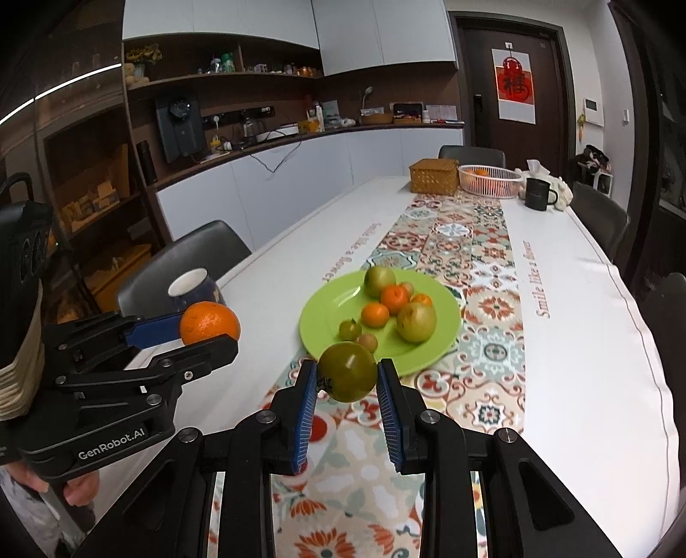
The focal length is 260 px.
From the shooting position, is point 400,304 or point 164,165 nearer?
point 400,304

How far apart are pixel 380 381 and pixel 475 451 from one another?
0.170 feet

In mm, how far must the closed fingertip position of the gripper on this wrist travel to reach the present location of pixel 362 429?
150

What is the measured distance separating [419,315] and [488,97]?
90.13 inches

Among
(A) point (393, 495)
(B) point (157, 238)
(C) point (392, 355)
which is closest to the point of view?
(A) point (393, 495)

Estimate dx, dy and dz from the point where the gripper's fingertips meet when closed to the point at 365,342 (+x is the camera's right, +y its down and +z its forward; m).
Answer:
(0.020, 0.018, 0.172)

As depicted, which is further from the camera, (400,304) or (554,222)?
(554,222)

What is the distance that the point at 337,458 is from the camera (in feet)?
0.719

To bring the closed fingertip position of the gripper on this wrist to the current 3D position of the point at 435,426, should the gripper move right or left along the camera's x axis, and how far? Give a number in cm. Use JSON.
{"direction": "right", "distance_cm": 2.6}

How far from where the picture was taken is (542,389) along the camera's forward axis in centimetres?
23.0

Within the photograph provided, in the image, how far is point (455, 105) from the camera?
152.1cm

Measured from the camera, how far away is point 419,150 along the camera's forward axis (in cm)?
166.2

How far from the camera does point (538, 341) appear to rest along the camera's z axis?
0.935 feet

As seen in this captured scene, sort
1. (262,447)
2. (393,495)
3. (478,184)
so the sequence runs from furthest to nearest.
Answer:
(478,184) > (393,495) > (262,447)

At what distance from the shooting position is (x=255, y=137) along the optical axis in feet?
4.253

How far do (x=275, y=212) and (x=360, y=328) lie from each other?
3.830 feet

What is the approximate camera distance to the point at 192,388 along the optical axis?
30.5 centimetres

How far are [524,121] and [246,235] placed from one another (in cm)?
226.6

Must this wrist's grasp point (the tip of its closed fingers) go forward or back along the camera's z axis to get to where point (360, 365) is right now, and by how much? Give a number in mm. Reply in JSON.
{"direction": "back", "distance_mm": 23}

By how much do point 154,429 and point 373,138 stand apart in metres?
2.098

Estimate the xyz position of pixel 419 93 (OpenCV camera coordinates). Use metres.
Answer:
(0.569, -1.590, 1.583)

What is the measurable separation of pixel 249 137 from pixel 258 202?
58.2 centimetres

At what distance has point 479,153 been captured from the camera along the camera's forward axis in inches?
42.51

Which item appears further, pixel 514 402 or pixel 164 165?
pixel 164 165

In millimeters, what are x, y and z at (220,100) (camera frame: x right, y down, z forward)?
(-795, -1224, 1179)

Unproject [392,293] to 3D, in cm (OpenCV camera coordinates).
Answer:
(6.0, -0.2, 35.2)

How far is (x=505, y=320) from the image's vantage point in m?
0.327
